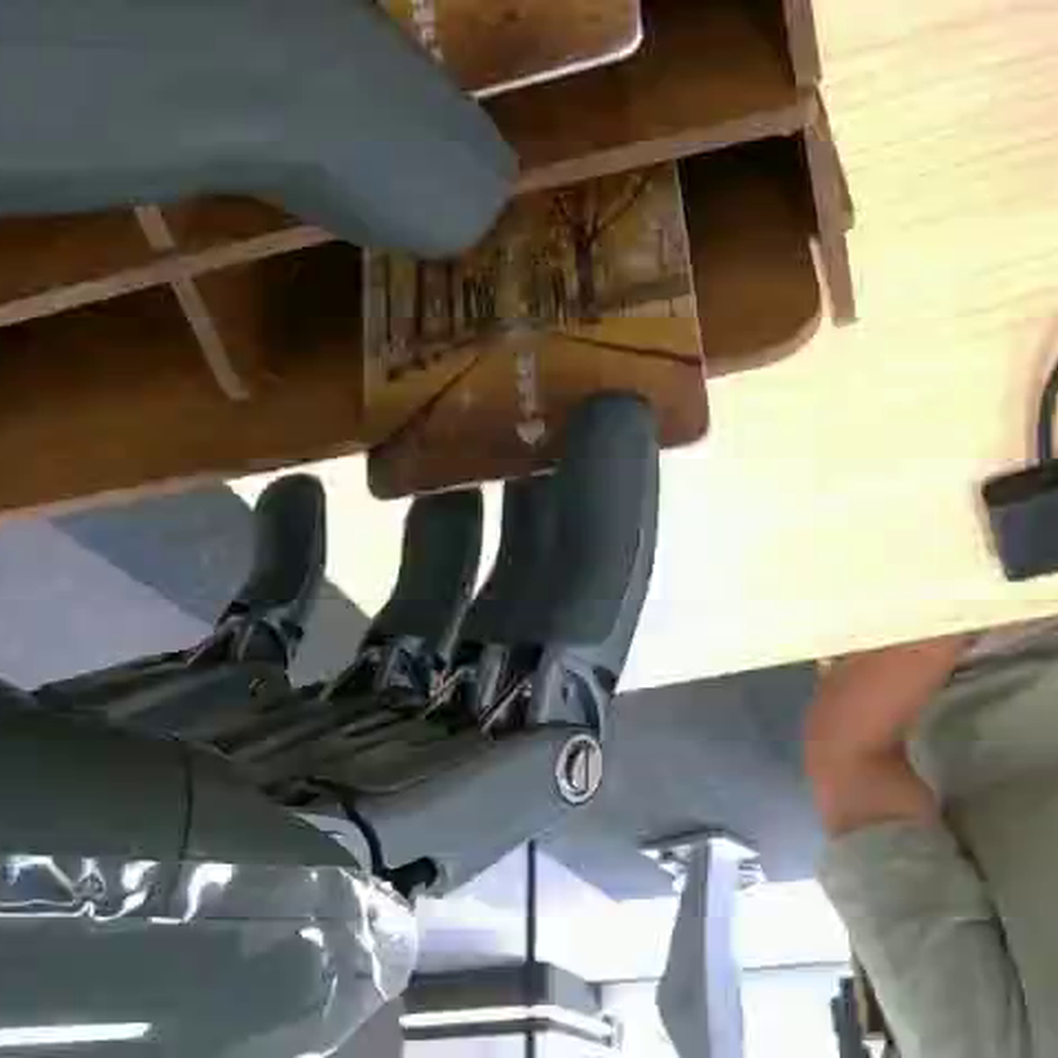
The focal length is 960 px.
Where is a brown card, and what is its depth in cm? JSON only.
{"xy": [527, 325], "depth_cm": 14.9}
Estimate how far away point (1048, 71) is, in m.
0.244
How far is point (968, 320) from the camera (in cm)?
32.0
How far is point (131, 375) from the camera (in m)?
0.179
